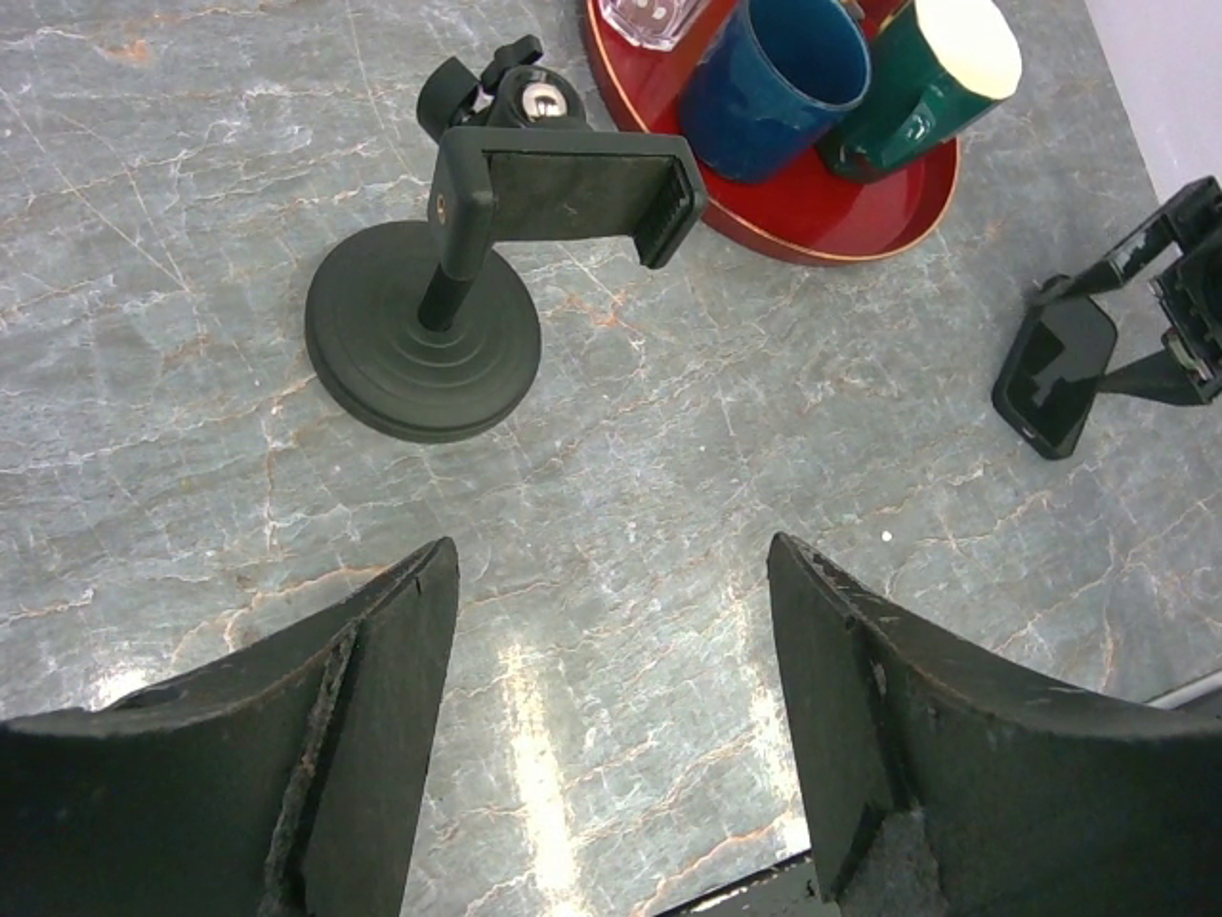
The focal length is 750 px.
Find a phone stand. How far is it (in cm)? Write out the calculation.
Pixel: (1054, 373)
Edges: (1089, 269), (1183, 406)
Apparent span = √((1183 - 1089)² + (406 - 269)²) = 166 px
True span ≈ 11.7 cm
Distance = focal length × true span / apparent span = 750 × 11.7 / 166 = 52.9 cm
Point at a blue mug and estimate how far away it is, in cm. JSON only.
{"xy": [778, 115], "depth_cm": 41.2}
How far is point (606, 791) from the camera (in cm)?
34.9
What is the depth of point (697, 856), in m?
0.359
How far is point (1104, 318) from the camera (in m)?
0.596
